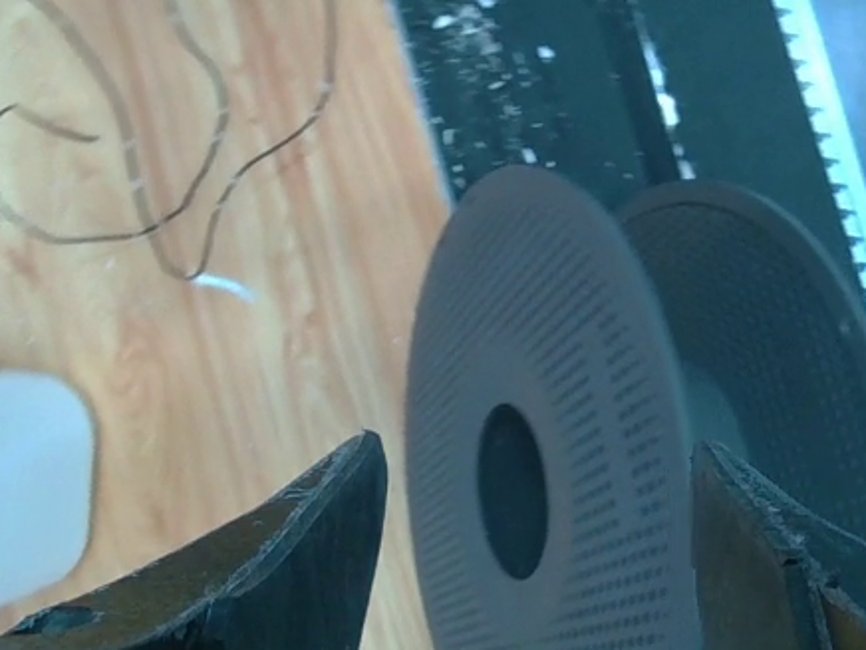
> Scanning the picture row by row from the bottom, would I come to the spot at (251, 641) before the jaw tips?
Yes.
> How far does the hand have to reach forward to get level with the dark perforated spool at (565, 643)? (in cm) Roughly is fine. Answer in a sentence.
Along the gripper's pointing direction, the dark perforated spool at (565, 643) lies ahead of the fingertips by 1 cm.
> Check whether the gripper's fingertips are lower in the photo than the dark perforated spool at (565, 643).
No.
